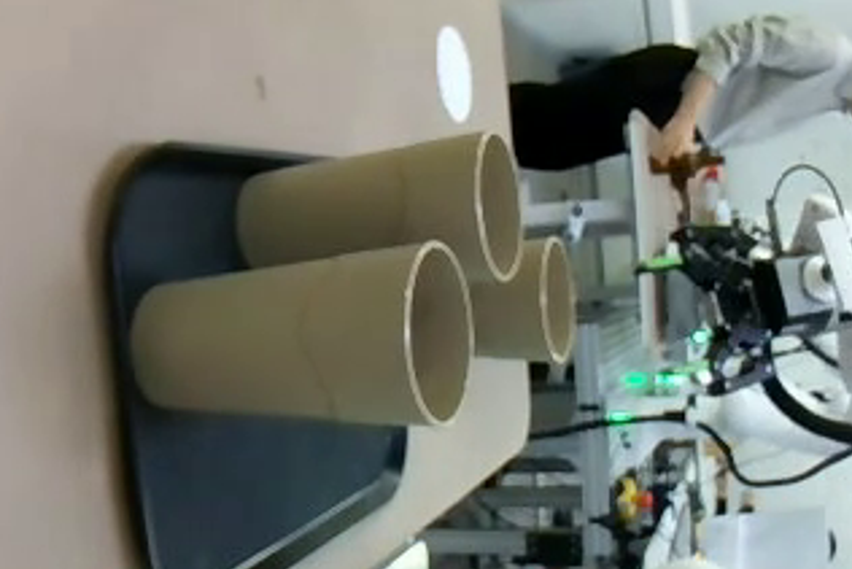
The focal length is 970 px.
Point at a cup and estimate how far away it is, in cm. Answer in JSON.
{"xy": [362, 335], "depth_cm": 42.1}
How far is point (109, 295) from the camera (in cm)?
47.3
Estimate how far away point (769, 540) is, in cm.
268.9
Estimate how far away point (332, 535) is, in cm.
67.4
